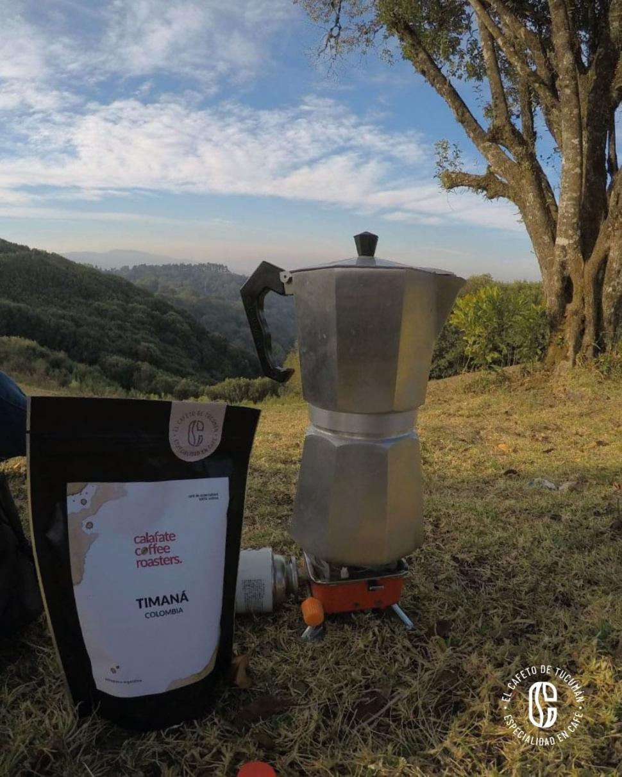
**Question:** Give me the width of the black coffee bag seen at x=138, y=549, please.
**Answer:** About 14.5 cm

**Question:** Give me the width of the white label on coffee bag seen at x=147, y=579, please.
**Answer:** About 10.7 cm

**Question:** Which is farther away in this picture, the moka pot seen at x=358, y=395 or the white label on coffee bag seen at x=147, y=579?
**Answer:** The moka pot

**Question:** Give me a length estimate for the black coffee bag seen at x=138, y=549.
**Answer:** About 23.5 cm

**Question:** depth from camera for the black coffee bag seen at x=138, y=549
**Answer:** About 51.8 cm

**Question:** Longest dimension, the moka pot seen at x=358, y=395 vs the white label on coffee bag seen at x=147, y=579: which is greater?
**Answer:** The moka pot

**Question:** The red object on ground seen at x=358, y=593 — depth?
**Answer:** About 66.2 cm

